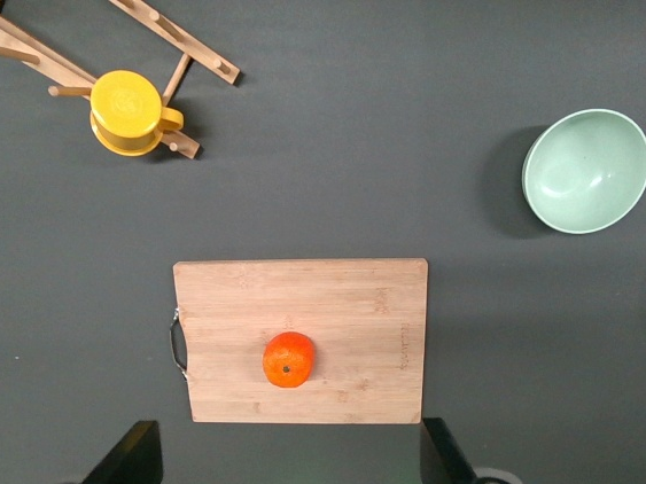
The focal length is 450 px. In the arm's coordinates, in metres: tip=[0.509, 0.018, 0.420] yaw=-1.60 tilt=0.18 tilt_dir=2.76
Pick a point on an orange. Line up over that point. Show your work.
Orange: at (289, 350)
Where the gripper would land: (332, 244)
Gap right in the picture ≈ -0.052 m
Gap up in the picture ≈ -0.125 m
Picture right, in the arm's axes = (cos(yaw), sin(yaw)) = (cos(-1.60), sin(-1.60)) = (-0.029, -1.000)
Picture up, in the arm's axes = (-sin(yaw), cos(yaw)) = (1.000, -0.029)
Move = gap right × picture right + gap up × picture up = -0.052 × (-0.029, -1.000) + (-0.125) × (1.000, -0.029) = (-0.123, 0.056) m
Target = tip + move = (0.509, 0.018) + (-0.123, 0.056) = (0.386, 0.074) m
Length of the move = √((-0.123)² + 0.056²) = 0.135 m
Already lined up (within 0.02 m)? 0.135 ≥ 0.02, so no
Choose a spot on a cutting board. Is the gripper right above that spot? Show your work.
Cutting board: at (360, 309)
Where the gripper would land: (332, 244)
Gap right in the picture ≈ 0.037 m
Gap up in the picture ≈ -0.085 m
Picture right, in the arm's axes = (cos(yaw), sin(yaw)) = (cos(-1.60), sin(-1.60)) = (-0.029, -1.000)
Picture up, in the arm's axes = (-sin(yaw), cos(yaw)) = (1.000, -0.029)
Move = gap right × picture right + gap up × picture up = 0.037 × (-0.029, -1.000) + (-0.085) × (1.000, -0.029) = (-0.086, -0.035) m
Target = tip + move = (0.509, 0.018) + (-0.086, -0.035) = (0.423, -0.017) m
Length of the move = √((-0.086)² + (-0.035)²) = 0.093 m
Lined up (within 0.02 m)? 0.093 ≥ 0.02, so no
